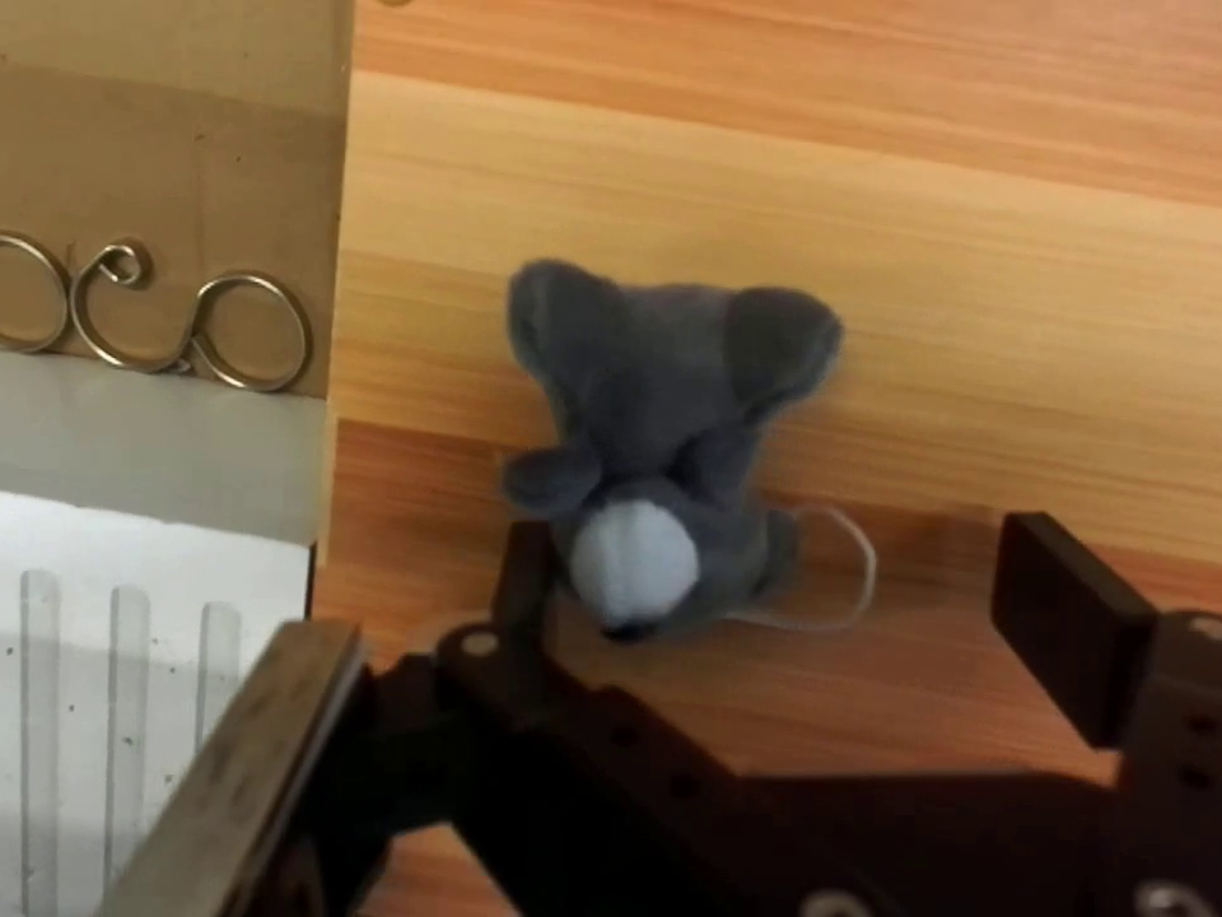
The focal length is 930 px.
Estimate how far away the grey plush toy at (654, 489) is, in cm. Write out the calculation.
True size ≈ 5.7 cm
Endpoints: (636, 639), (679, 284)
Size in pixels = √((679 − 636)² + (639 − 284)²) = 358 px
Depth = focal length × true size / size in pixels = 930 × 5.7 / 358 = 14.8 cm
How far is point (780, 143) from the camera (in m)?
0.153
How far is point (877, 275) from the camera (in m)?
0.157
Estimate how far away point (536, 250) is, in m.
0.161
